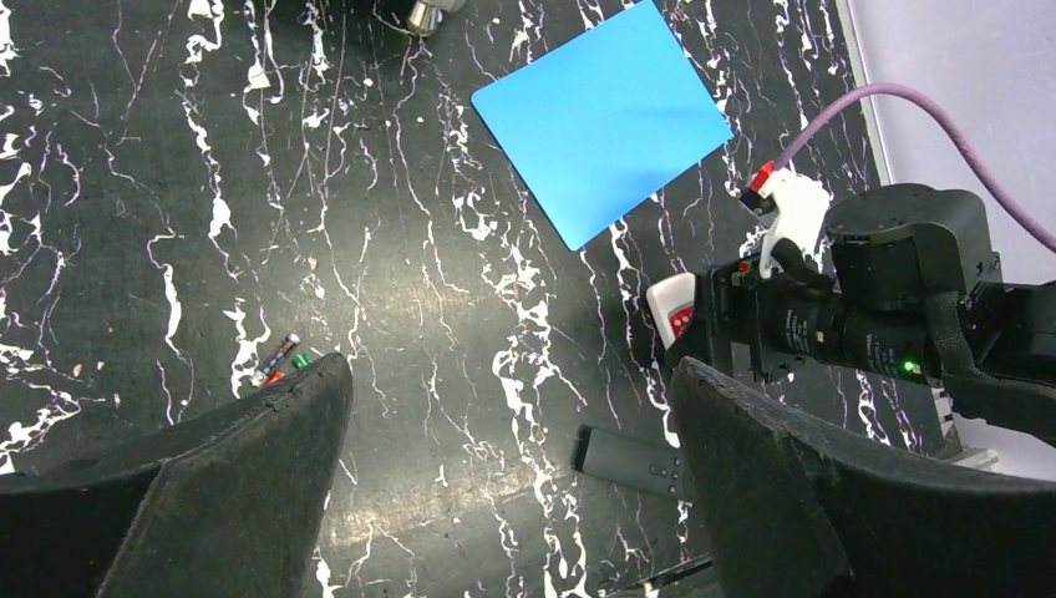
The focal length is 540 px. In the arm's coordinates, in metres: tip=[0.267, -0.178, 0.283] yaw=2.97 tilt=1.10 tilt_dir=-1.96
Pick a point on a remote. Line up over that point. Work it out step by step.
Remote: at (643, 466)
Where the gripper would land: (370, 388)
Error right in the image ≈ 0.227 m
Error up in the image ≈ -0.064 m
Image right, in the arm's axes = (cos(yaw), sin(yaw)) = (cos(2.97), sin(2.97)) = (-0.985, 0.171)
Image up, in the arm's axes = (-sin(yaw), cos(yaw)) = (-0.171, -0.985)
Move = error right × image right + error up × image up = 0.227 × (-0.985, 0.171) + (-0.064) × (-0.171, -0.985) = (-0.213, 0.102) m
Target = tip + move = (0.267, -0.178) + (-0.213, 0.102) = (0.054, -0.076) m
Distance to move = √((-0.213)² + 0.102²) = 0.236 m
Already lined up (within 0.02 m)? 0.236 ≥ 0.02, so no
